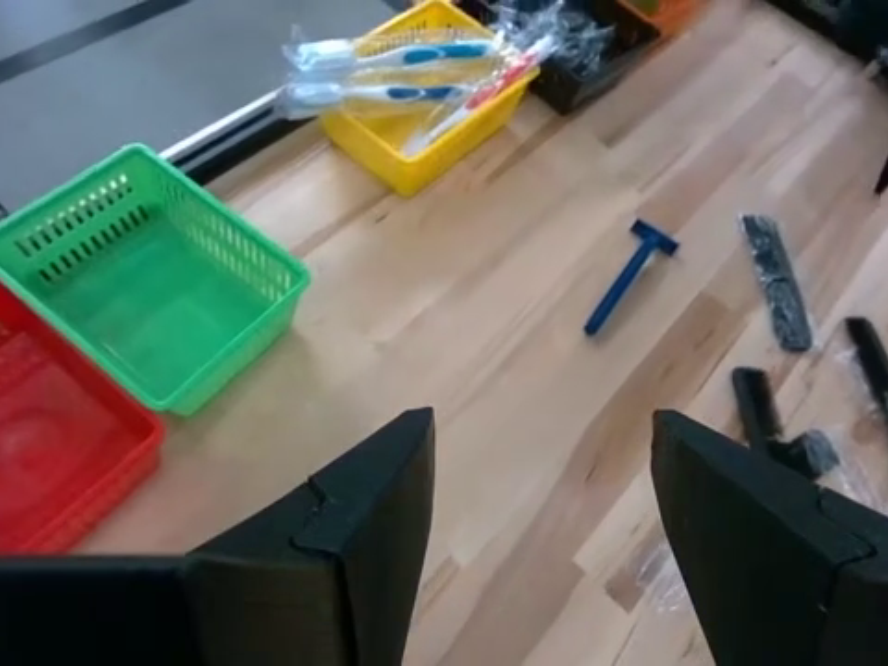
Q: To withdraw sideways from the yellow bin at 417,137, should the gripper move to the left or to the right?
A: right
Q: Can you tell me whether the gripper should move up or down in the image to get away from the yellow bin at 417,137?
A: down
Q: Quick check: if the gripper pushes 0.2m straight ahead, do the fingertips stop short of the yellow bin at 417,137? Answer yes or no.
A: Yes
